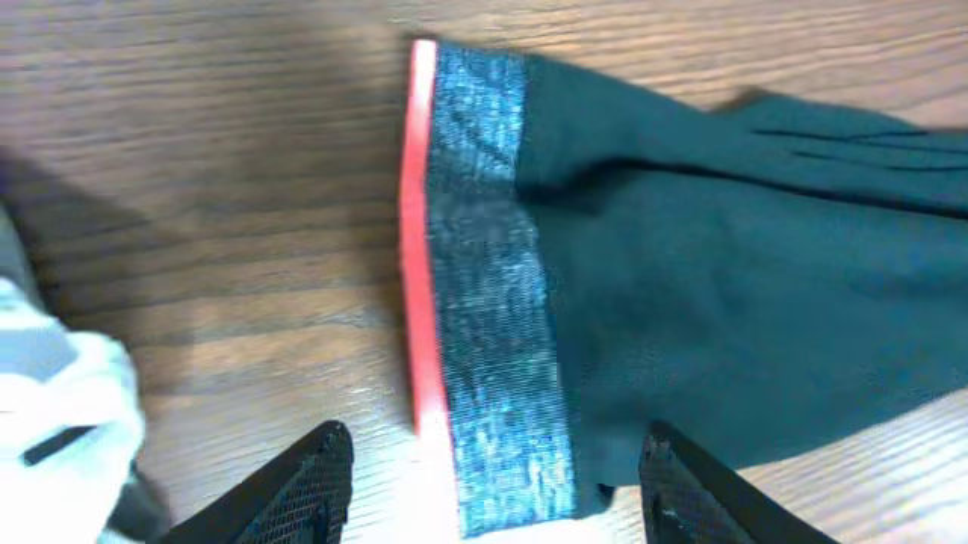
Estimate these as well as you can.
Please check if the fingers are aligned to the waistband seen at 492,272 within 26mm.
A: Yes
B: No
A: Yes
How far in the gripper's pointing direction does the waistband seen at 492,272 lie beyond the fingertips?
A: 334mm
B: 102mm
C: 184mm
B: 102mm
